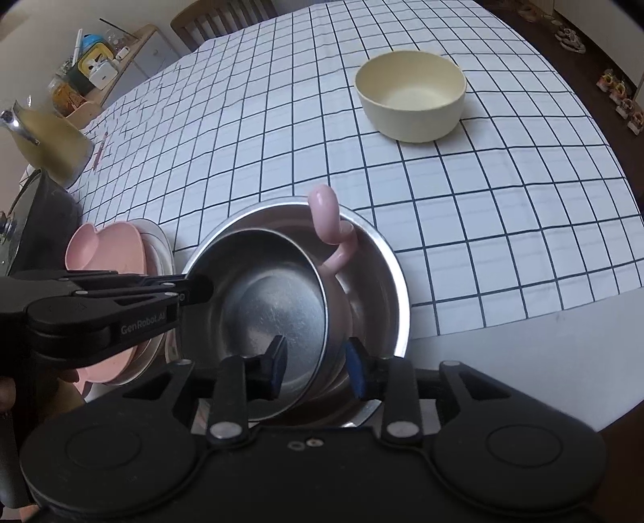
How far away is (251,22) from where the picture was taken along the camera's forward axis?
2.916 feet

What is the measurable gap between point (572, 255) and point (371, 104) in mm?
234

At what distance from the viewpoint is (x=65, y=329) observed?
0.085 m

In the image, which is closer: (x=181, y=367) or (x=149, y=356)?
(x=181, y=367)

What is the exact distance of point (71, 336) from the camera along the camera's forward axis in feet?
0.287

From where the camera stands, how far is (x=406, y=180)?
271 millimetres

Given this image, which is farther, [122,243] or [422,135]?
[122,243]

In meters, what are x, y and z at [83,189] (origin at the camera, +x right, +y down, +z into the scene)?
(-0.510, -0.185, 0.493)

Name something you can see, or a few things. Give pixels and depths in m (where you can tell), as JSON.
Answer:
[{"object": "large steel bowl", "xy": [382, 290], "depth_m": 0.204}, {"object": "small steel bowl", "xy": [262, 310]}, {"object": "tabletop", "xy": [503, 362], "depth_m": 0.197}]

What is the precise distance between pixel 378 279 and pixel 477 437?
0.161 m

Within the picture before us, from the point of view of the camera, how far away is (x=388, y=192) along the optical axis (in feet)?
0.896

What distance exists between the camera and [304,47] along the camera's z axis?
40.5 centimetres

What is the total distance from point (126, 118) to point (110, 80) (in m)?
0.414

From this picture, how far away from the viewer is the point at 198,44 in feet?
3.169

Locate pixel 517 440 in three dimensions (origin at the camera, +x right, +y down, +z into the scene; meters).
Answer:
(0.042, 0.035, 0.045)

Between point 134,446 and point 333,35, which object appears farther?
point 333,35

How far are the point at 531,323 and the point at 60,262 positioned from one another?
2.203 ft

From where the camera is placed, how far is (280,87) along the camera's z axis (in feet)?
1.237
